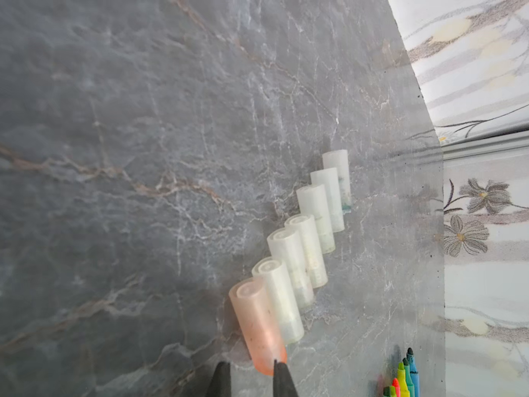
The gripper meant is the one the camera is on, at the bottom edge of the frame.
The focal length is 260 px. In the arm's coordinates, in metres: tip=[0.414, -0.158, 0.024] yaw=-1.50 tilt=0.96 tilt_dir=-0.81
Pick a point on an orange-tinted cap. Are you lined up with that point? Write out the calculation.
Orange-tinted cap: pixel (258, 326)
Where the gripper would land if lowered straight down: (224, 365)
Error right in the picture ≈ 0.006 m
Error up in the picture ≈ 0.016 m
Picture right, in the arm's axes = (cos(yaw), sin(yaw)) = (cos(-1.50), sin(-1.50)) = (0.071, -0.997)
Picture up, in the arm's axes = (-sin(yaw), cos(yaw)) = (0.997, 0.071)
Move = error right * picture right + error up * picture up = 0.006 * (0.071, -0.997) + 0.016 * (0.997, 0.071) = (0.016, -0.005) m
Goal = tip + move = (0.414, -0.158) + (0.016, -0.005) = (0.430, -0.163) m
Length of the move = sqrt(0.016^2 + (-0.005)^2) = 0.017 m
Lined up (within 0.02 m)? 0.017 < 0.02, so yes
